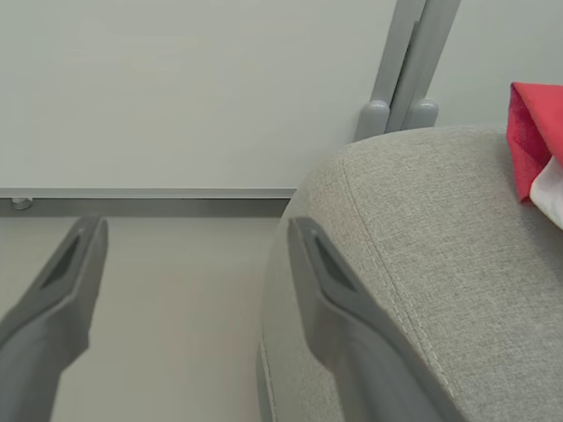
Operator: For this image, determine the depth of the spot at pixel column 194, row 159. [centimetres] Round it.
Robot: 67 centimetres
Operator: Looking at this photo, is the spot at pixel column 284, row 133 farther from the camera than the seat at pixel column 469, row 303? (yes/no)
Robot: yes
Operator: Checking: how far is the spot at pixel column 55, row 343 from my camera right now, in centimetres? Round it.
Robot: 7 centimetres
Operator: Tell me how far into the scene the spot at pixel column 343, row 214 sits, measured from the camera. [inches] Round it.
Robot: 14 inches
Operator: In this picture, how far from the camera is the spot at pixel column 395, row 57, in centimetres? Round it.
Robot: 63 centimetres
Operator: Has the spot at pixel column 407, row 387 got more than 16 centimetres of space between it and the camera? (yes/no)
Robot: no
